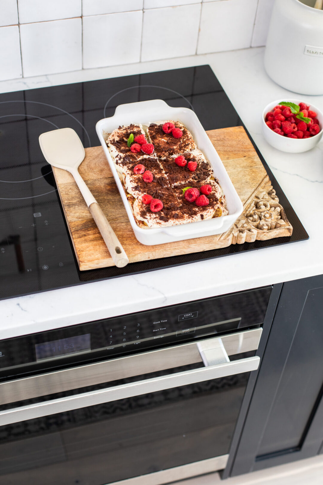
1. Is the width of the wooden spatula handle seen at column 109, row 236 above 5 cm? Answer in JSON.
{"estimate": false}
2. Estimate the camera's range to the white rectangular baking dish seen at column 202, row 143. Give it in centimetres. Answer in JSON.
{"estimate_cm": 139.9}
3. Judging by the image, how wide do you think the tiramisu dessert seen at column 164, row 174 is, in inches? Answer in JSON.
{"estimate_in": 6.3}
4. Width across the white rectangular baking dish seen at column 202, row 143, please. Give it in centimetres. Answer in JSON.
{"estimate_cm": 19.0}
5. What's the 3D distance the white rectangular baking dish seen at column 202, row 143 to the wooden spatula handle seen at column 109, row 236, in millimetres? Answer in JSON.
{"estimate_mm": 283}
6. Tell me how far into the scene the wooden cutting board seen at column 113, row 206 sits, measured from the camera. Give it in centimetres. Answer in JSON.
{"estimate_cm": 133.0}
